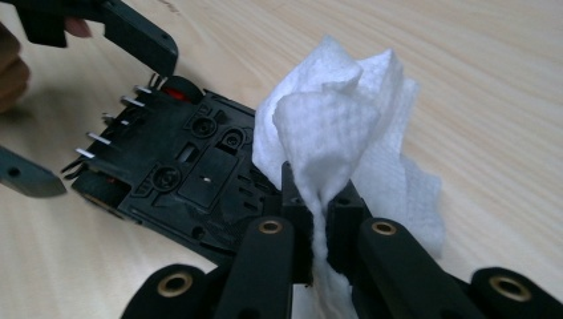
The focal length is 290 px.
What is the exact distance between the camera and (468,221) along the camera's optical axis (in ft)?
0.42

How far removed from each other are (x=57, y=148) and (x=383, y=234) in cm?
20.3

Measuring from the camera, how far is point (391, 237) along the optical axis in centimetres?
6.6

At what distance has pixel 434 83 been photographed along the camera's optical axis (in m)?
0.18

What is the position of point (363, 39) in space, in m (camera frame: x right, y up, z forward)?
(0.060, 0.088, 0.209)

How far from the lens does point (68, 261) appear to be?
0.14m

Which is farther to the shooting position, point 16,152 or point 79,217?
point 16,152

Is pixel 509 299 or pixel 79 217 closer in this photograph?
pixel 509 299

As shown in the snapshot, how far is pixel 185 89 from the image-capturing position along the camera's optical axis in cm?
15.7

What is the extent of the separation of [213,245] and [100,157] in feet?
0.25

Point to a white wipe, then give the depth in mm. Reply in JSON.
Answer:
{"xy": [339, 133], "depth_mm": 86}

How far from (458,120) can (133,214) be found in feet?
0.57

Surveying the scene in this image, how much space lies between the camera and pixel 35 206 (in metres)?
0.16

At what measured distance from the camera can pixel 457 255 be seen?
0.12 meters

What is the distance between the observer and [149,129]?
146mm

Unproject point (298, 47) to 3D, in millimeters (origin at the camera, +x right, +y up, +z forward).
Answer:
(13, 83, 211)

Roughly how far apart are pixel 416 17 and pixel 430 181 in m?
0.15

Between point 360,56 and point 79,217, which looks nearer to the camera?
point 79,217
